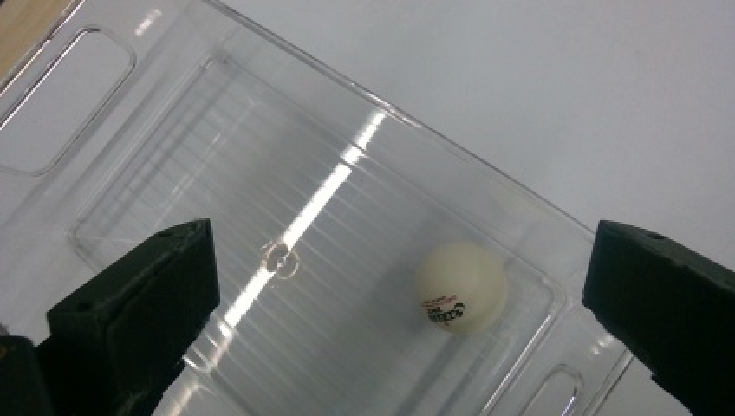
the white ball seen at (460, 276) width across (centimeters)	3.7
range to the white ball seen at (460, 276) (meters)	0.151
